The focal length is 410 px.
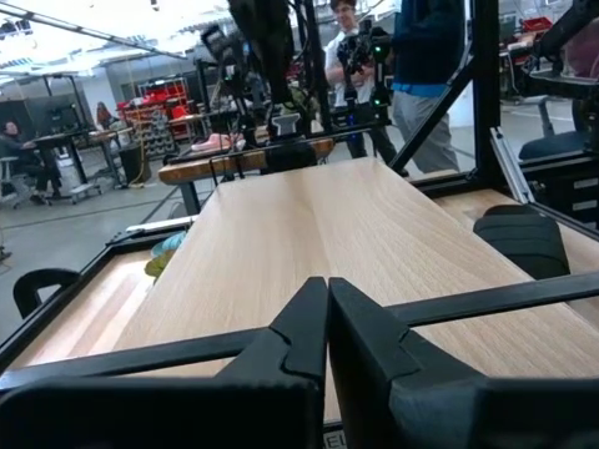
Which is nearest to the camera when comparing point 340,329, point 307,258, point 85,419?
point 85,419

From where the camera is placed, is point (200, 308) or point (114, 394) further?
point (200, 308)

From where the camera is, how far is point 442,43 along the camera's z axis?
1.684m

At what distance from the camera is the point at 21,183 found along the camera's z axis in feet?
16.974

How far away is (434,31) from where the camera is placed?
165.2 centimetres

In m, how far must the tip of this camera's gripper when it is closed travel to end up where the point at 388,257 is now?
0.146

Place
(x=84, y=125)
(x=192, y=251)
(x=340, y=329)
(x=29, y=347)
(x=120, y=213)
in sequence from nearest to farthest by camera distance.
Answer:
1. (x=340, y=329)
2. (x=192, y=251)
3. (x=29, y=347)
4. (x=120, y=213)
5. (x=84, y=125)

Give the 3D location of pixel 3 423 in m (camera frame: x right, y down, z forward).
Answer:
(-0.025, 0.017, 0.033)

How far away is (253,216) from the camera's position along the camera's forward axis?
364mm

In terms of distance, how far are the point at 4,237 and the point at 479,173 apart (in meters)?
5.290

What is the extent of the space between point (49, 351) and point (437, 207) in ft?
1.586

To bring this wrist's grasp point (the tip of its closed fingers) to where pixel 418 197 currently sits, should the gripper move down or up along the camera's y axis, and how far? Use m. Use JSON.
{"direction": "up", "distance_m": 0.042}

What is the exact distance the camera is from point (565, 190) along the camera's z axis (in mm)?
772

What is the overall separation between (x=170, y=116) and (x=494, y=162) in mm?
5539

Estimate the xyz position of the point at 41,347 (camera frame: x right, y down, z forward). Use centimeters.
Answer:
(-32.5, 15.5, 50.1)

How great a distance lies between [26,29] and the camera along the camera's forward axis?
475.7 cm

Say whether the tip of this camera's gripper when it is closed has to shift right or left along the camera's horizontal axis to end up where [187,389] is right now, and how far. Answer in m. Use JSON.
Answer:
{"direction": "left", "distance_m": 0.019}

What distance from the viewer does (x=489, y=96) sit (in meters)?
0.718

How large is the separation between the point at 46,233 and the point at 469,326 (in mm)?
5047

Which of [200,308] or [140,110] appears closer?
[200,308]

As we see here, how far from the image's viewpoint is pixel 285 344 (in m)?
0.067

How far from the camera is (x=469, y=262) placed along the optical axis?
226mm

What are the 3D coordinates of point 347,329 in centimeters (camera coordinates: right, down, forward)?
(0.9, 2.0, 7.8)

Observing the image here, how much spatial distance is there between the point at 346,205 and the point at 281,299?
15.2 cm

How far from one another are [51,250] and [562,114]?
4.498 m

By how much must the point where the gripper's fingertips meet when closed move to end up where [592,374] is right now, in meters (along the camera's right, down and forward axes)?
(0.101, 0.037, 0.041)
